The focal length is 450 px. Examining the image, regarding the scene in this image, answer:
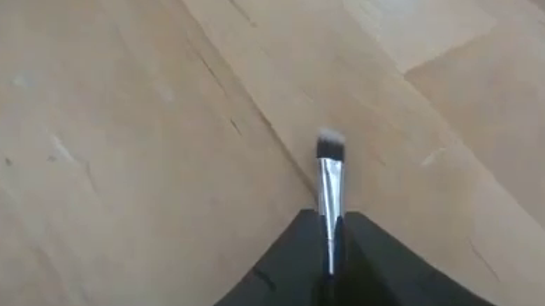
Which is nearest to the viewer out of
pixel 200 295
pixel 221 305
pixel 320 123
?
pixel 221 305

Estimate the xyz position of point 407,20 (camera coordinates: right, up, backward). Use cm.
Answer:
(3.7, 3.6, -12.2)

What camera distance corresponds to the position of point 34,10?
10.7 cm

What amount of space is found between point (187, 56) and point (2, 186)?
0.047m

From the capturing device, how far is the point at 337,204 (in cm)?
9.5

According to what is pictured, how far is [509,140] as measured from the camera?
10.8 cm

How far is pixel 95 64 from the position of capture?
101 millimetres

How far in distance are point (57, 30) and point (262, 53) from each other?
0.153ft

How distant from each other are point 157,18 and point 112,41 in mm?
12

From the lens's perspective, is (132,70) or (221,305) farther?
(132,70)

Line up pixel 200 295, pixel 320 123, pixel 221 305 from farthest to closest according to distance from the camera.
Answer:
pixel 320 123 → pixel 200 295 → pixel 221 305

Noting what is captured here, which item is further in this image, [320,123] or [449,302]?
[320,123]

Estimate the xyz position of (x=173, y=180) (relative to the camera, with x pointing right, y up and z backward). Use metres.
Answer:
(-0.020, -0.006, -0.092)

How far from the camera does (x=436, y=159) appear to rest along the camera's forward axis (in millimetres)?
103

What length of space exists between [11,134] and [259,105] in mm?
51

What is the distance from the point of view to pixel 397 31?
11.9 centimetres

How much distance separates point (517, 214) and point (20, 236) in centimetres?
10.2

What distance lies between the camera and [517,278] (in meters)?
0.092

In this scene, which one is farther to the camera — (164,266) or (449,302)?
(164,266)

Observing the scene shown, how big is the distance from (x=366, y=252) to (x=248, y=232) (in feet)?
0.076

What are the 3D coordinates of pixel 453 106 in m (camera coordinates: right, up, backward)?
(0.045, 0.011, -0.111)

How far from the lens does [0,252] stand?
82mm

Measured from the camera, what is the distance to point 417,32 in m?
0.120
